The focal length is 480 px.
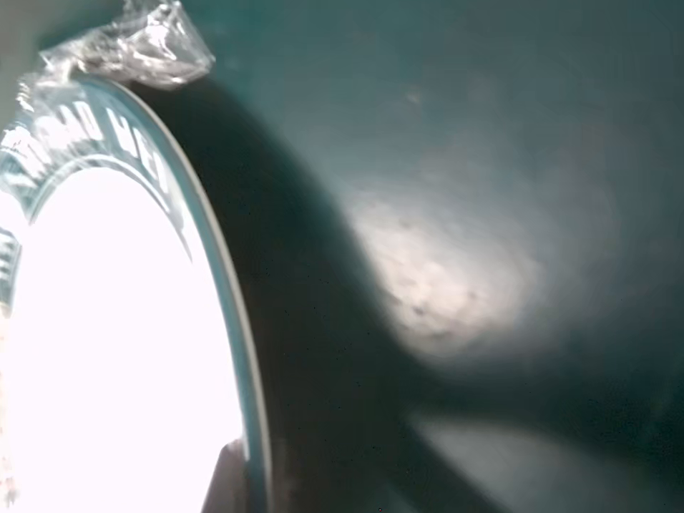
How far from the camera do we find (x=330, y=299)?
10.5 centimetres

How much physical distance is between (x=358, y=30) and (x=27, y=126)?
0.427ft

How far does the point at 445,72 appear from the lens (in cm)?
8.0

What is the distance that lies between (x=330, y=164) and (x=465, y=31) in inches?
1.28

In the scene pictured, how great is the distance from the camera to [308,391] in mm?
115

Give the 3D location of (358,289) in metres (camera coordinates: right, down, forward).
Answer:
(0.002, 0.006, 0.100)

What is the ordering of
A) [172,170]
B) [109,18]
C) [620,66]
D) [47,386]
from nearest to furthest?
1. [620,66]
2. [172,170]
3. [109,18]
4. [47,386]

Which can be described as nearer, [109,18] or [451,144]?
[451,144]

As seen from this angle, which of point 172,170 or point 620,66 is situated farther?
point 172,170

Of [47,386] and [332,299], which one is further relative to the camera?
[47,386]

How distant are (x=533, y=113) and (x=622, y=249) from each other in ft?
0.067

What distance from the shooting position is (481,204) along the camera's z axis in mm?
82

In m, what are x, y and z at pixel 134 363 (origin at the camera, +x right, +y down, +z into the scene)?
(-0.066, 0.032, 0.146)

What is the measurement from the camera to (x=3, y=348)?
0.195 meters

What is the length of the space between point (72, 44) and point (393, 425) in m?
0.146

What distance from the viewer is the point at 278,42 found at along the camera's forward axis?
0.097m

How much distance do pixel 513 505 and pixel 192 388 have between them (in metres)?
0.076

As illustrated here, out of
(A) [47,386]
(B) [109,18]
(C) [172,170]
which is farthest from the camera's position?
(A) [47,386]

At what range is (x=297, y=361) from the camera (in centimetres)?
11.4

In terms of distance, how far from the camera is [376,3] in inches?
3.27

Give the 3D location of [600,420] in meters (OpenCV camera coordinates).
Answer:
(0.035, 0.021, 0.080)

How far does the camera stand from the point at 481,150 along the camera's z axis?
0.262 ft
